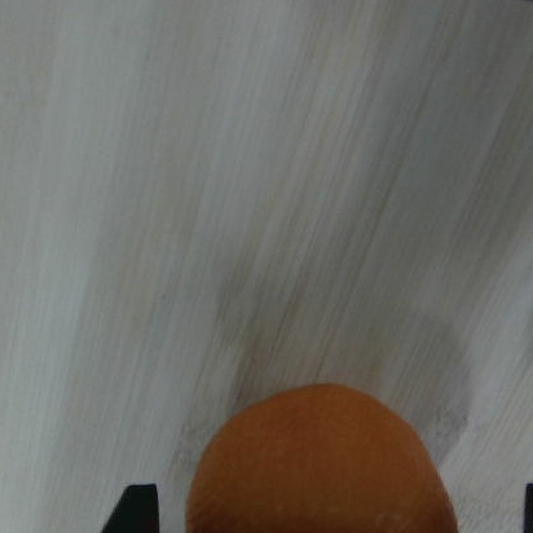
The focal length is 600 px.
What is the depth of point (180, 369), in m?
0.183
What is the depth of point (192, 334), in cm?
17.9
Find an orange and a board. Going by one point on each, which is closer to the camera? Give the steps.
Orange: at (318, 496), depth ≈ 13.4 cm
Board: at (195, 195), depth ≈ 16.4 cm
Depths: 13.4 < 16.4
Closer: orange
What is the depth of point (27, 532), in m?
0.204
